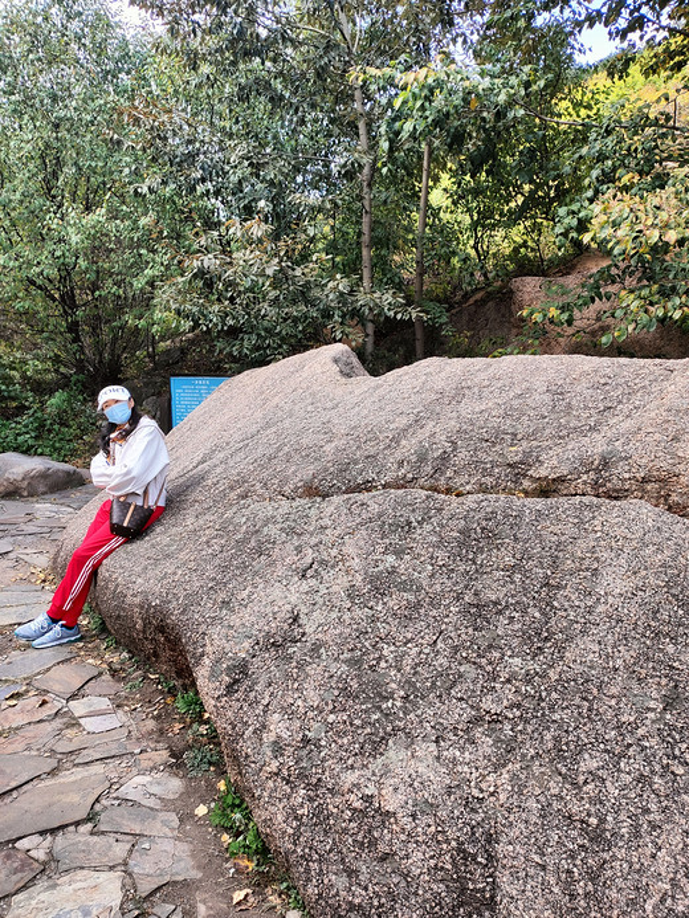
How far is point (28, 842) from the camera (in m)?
2.597
